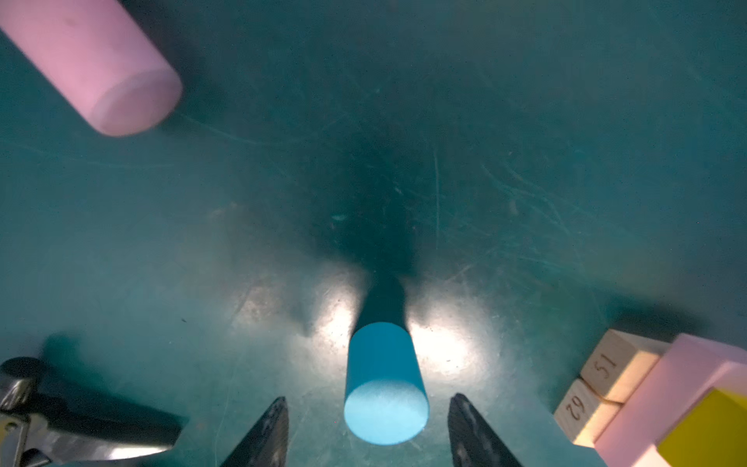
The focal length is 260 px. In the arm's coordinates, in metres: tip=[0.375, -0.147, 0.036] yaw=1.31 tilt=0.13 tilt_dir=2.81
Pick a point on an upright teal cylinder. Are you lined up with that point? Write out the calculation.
Upright teal cylinder: at (384, 364)
Going straight down, the gripper lands at: (365, 412)
Error right in the picture: about 0.006 m
Error up in the picture: about 0.015 m
Picture right, in the arm's axes = (cos(yaw), sin(yaw)) = (cos(1.31), sin(1.31)) = (0.258, 0.966)
Picture up, in the arm's axes = (-sin(yaw), cos(yaw)) = (-0.966, 0.258)
Move = error right * picture right + error up * picture up = 0.006 * (0.258, 0.966) + 0.015 * (-0.966, 0.258) = (-0.013, 0.010) m
Target = tip + move = (0.375, -0.147) + (-0.013, 0.010) = (0.362, -0.137) m
Length of the move = sqrt((-0.013)^2 + 0.010^2) = 0.016 m
Lined up (within 0.02 m)? 0.016 < 0.02, so yes
